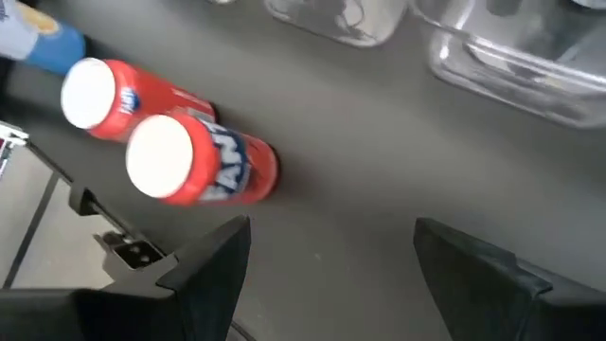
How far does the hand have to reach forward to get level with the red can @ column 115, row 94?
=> 141mm ahead.
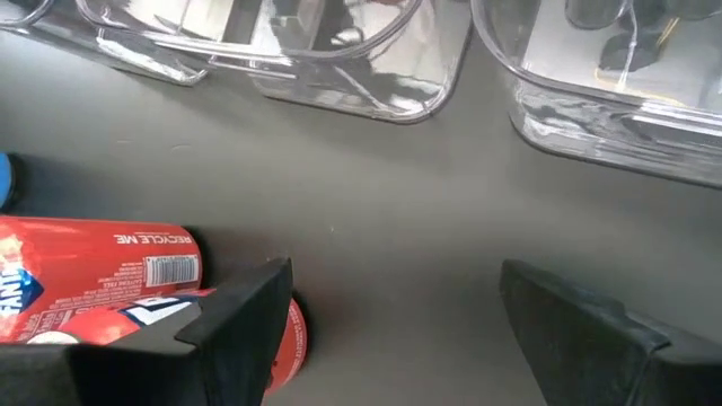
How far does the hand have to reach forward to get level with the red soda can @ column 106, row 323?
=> 13mm ahead.
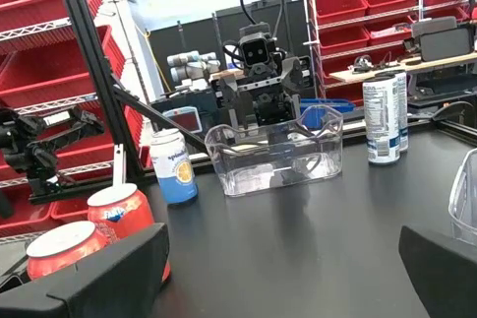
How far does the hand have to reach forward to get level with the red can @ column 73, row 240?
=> 134mm ahead.
